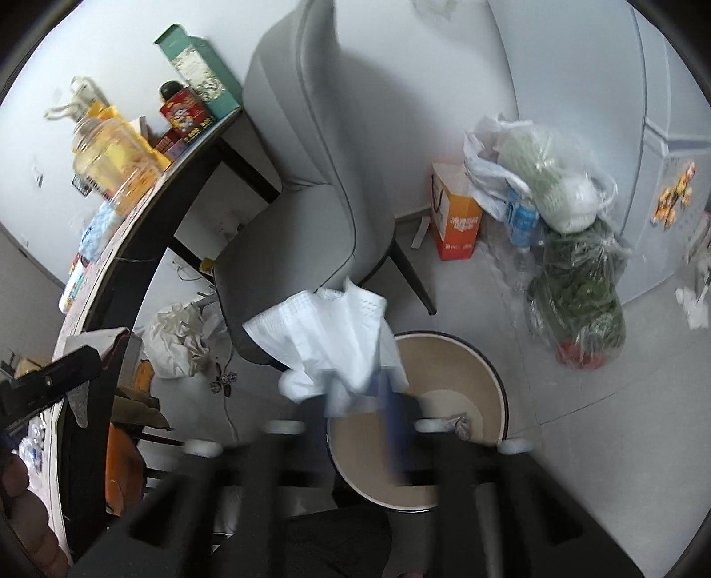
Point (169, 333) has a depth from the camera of 118.0 cm.
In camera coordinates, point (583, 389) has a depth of 52.0 cm.
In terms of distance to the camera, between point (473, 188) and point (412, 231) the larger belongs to point (412, 231).
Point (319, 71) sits 24.4 cm from the camera.
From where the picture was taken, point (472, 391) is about 37.6 cm away.
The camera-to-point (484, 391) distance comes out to 32.8 cm.
